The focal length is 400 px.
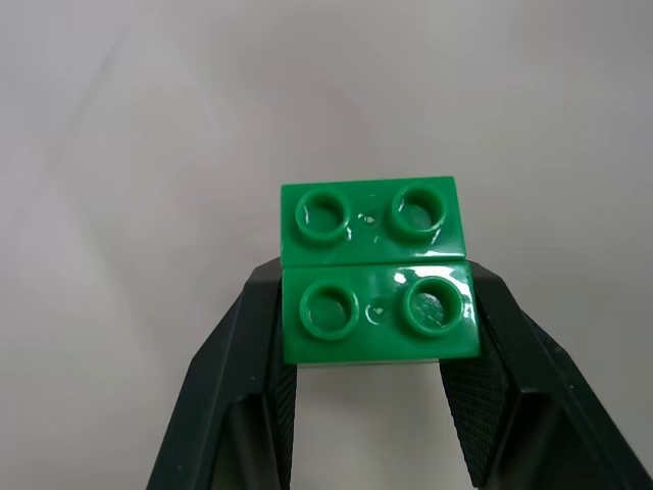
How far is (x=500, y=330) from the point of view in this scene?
0.067 metres

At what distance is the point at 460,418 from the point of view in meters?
0.081

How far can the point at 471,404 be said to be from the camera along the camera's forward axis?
0.075 meters

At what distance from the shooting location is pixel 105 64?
160mm

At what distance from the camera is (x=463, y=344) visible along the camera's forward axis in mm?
68

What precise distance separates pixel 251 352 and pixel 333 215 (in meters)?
0.030

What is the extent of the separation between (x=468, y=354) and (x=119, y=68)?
166 mm

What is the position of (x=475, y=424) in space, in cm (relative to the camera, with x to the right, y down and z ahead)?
(2.7, 3.3, 7.2)

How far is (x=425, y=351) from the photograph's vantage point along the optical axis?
0.068m

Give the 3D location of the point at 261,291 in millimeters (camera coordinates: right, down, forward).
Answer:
(-13, 9, 79)

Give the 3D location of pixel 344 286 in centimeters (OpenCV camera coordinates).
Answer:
(0.3, 0.7, 7.0)

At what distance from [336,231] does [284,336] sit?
0.82 inches

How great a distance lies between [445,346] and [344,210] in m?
0.030

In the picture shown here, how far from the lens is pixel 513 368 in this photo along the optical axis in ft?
0.198

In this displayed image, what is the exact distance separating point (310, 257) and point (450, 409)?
0.046 metres

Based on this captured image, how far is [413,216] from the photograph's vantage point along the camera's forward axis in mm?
78

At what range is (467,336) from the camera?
69 mm

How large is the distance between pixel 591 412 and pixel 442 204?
0.040 metres
